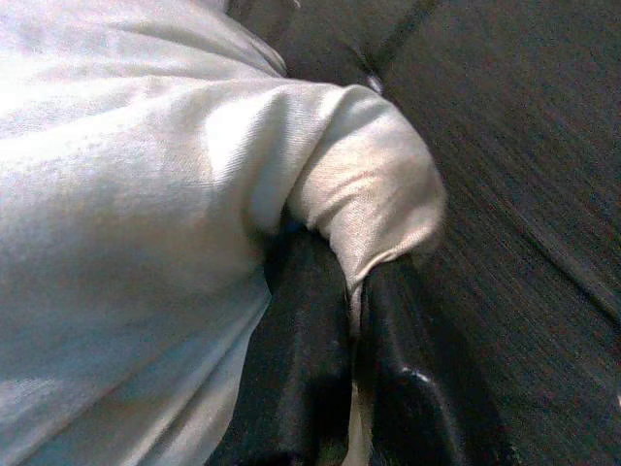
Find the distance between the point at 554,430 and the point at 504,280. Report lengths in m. 0.065
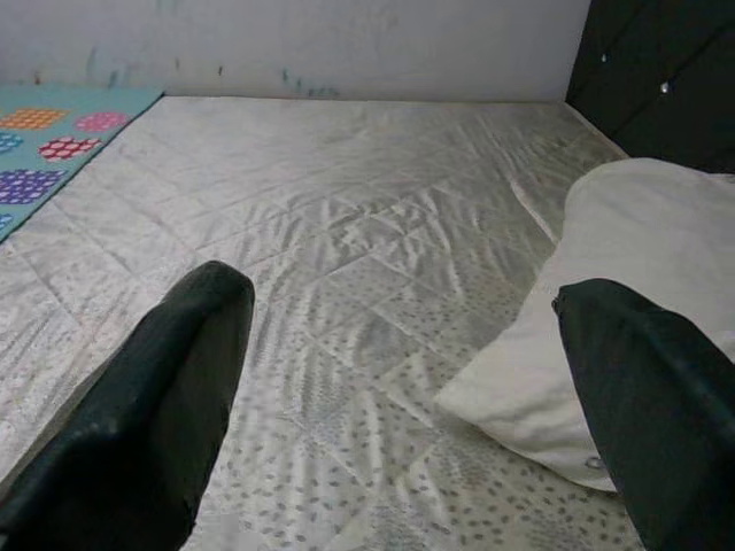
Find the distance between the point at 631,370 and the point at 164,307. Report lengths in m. 0.077
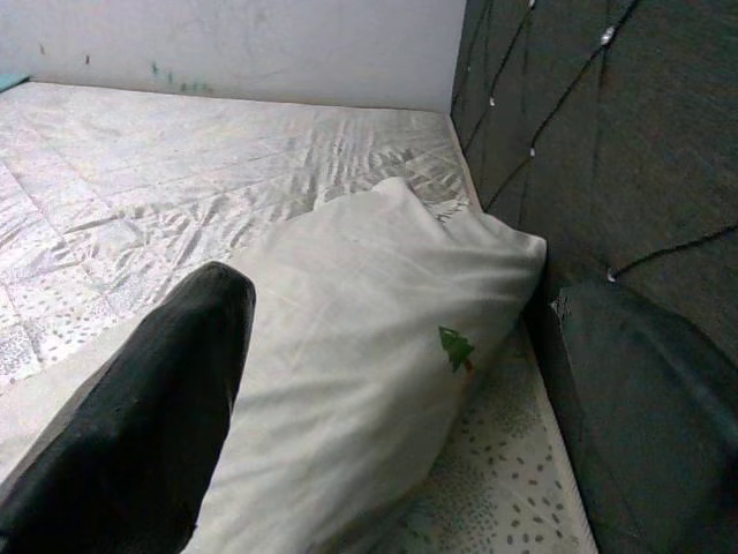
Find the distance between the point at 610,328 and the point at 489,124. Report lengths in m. 0.890
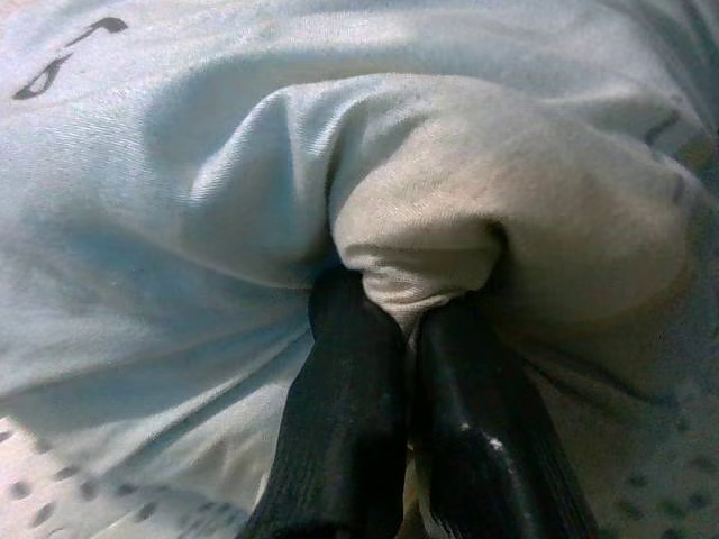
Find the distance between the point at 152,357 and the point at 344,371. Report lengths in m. 0.054
